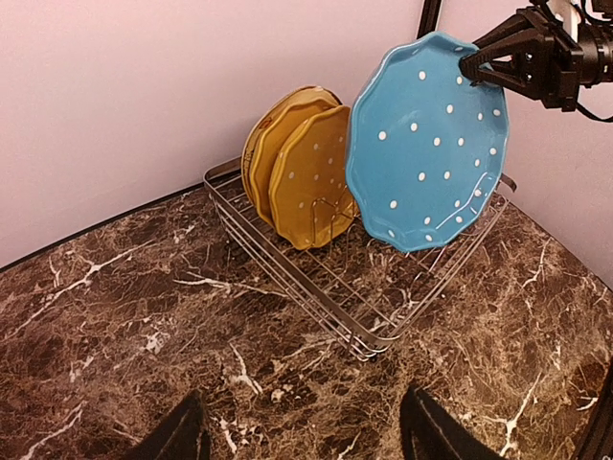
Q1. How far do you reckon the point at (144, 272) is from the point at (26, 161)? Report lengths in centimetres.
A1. ~25.5 centimeters

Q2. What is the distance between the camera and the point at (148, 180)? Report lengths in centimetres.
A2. ~52.8 centimeters

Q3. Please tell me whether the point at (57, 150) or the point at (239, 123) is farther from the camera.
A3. The point at (239, 123)

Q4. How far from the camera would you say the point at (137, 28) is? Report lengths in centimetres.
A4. ~36.0 centimeters

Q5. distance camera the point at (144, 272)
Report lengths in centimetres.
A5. ~42.6 centimeters

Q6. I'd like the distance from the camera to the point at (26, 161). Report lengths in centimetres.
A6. ~36.3 centimeters

